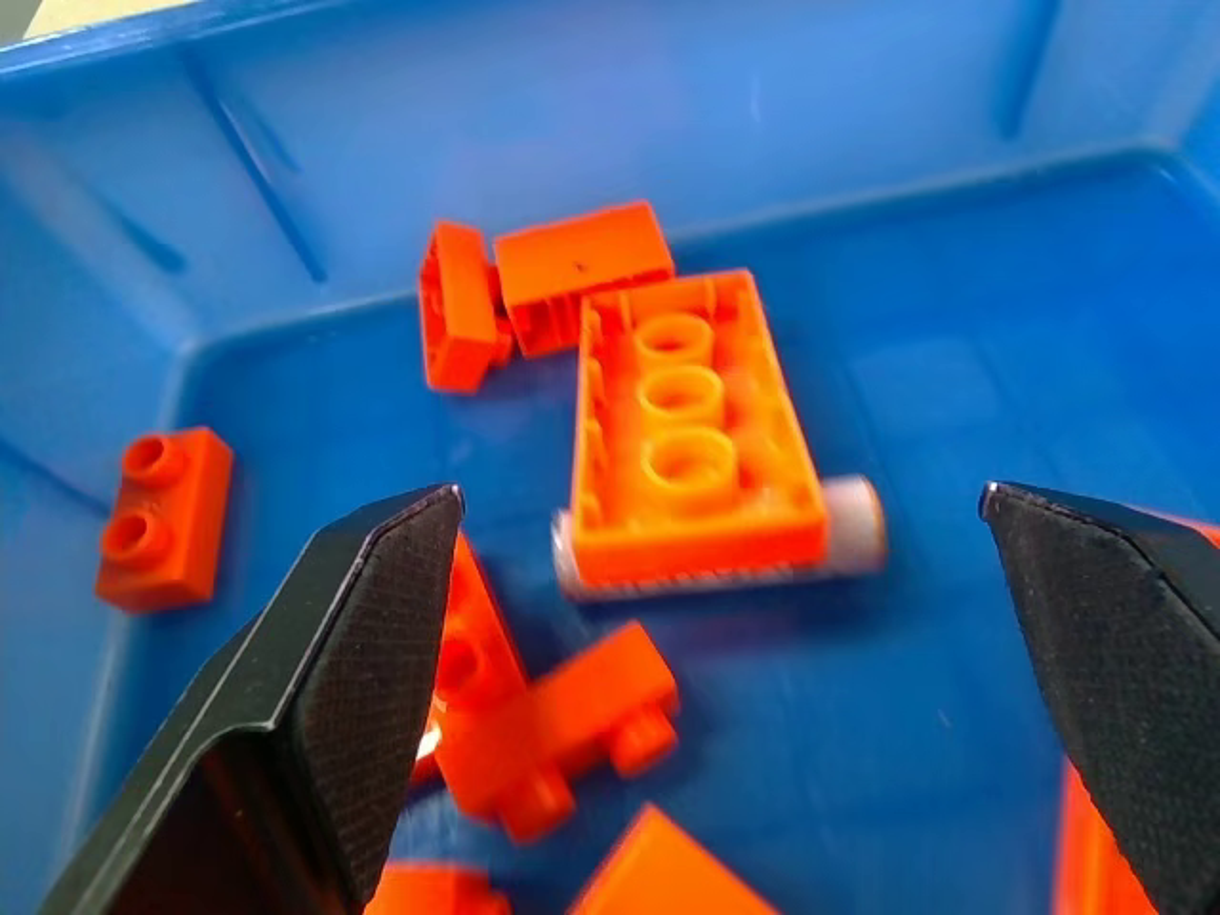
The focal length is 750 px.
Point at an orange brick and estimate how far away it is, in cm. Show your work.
Pixel: (607, 248)
Opposite edges: (505, 299), (669, 257)
Size in pixels = √((669 − 505)² + (299 − 257)²) = 169 px
Real size ≈ 3.4 cm
Distance = focal length × real size ÷ size in pixels = 750 × 3.4 ÷ 169 = 15.1 cm
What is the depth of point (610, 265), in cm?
15.1
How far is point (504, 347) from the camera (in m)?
0.156
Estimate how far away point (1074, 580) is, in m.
0.082
